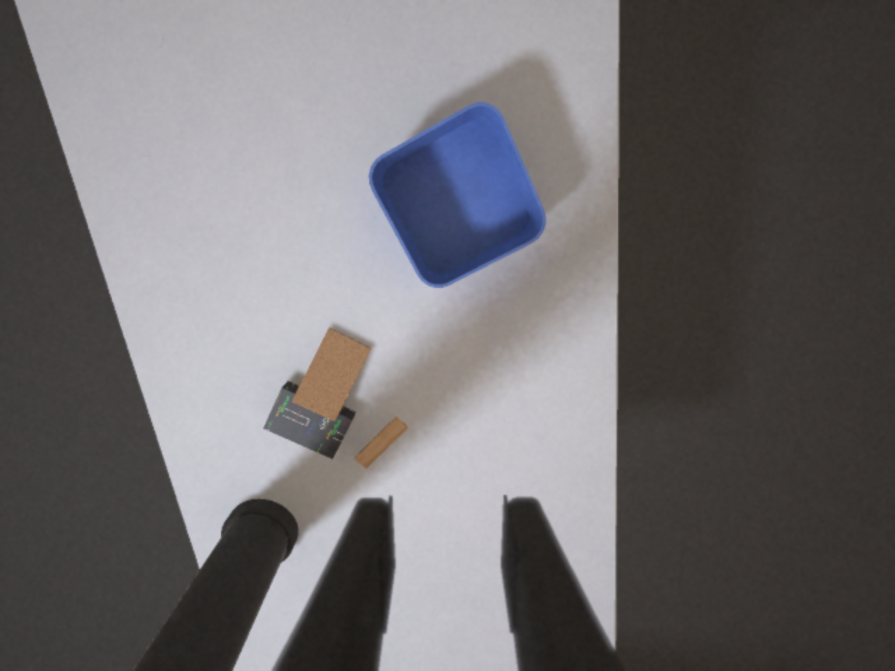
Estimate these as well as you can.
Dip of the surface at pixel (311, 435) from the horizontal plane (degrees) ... 0°
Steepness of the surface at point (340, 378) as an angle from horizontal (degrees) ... 15°
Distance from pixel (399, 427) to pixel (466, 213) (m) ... 0.252 m
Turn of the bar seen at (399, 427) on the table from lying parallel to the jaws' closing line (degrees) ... 46°
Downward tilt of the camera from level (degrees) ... 73°
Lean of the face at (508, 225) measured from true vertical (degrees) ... 90°
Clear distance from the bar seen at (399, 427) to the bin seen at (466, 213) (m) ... 0.172 m
